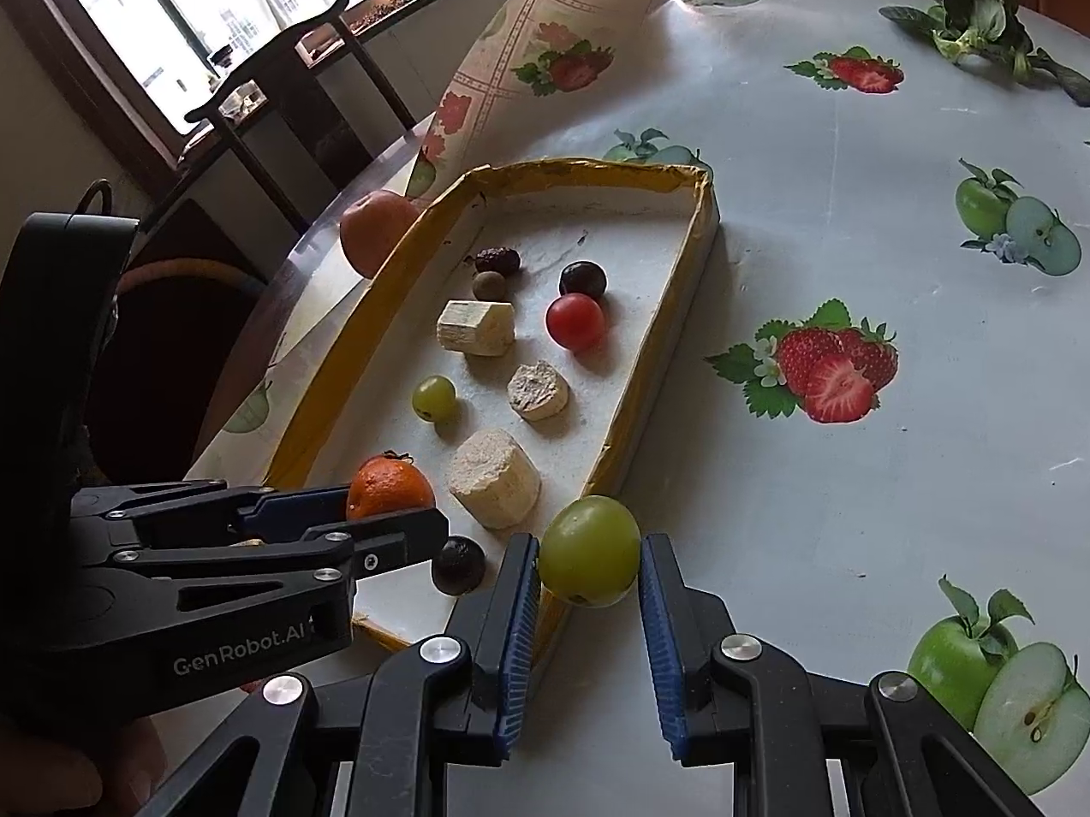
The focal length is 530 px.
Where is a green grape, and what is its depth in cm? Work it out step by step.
Position in the image: (591, 550)
Endpoints: (585, 606), (594, 495)
Span in the image = √((594 − 585)² + (606 − 495)²) = 111 px
True span ≈ 2.6 cm
Distance = focal length × true span ÷ span in the image = 530 × 2.6 ÷ 111 = 12.4 cm
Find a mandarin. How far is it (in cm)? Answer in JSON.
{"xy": [390, 486], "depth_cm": 17.5}
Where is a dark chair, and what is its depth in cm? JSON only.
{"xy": [289, 82], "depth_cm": 87.4}
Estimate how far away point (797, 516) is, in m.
0.201
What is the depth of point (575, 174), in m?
0.325
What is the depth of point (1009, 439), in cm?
17.9
